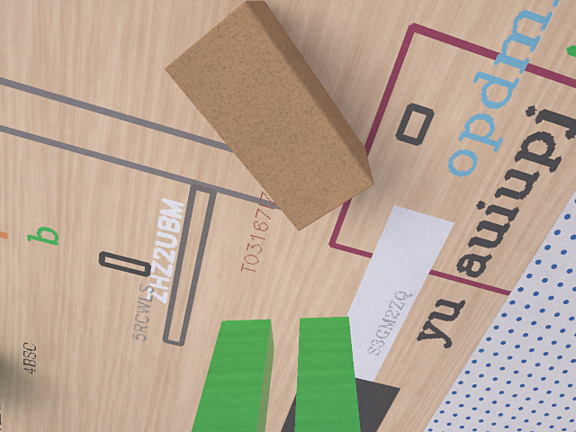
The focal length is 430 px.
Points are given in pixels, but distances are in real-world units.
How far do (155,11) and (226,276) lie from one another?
0.495ft

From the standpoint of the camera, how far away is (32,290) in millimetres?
288

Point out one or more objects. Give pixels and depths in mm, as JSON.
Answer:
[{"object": "box", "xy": [274, 113], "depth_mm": 170}]

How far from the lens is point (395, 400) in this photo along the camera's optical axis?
310 mm

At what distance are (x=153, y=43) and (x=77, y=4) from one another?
36 millimetres

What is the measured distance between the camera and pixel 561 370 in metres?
1.331

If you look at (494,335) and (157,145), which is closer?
(157,145)

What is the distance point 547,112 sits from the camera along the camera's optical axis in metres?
0.209

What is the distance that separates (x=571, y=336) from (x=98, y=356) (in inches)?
55.92

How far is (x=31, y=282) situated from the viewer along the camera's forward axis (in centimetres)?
28.5

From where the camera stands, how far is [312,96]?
166 mm

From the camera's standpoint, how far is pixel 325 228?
250 millimetres

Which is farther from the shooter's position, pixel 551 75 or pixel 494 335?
pixel 494 335

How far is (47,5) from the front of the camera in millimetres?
209

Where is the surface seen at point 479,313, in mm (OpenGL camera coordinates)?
(125, -64, -269)

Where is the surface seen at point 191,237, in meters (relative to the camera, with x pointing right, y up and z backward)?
(-0.057, -0.013, -0.260)

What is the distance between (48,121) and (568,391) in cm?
169.1
